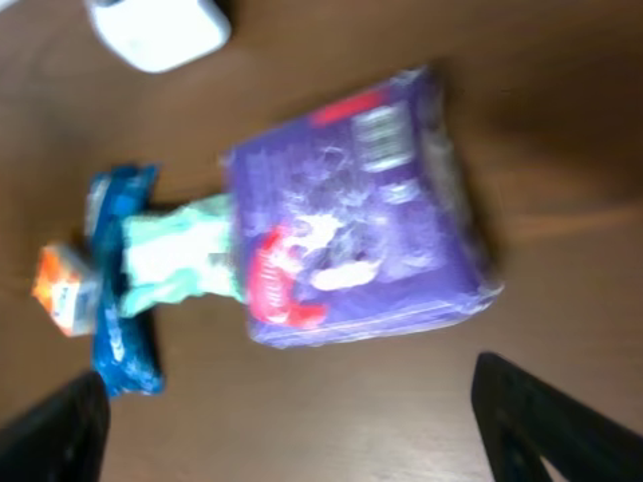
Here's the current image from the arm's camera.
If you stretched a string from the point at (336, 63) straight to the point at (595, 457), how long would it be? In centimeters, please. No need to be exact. 28 cm
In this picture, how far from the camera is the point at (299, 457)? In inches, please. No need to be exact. 11 in
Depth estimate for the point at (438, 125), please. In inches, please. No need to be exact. 10 in
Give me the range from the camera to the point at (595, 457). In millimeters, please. 66 mm
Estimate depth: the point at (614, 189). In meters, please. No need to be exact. 0.23 m
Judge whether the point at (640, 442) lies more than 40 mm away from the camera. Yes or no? yes
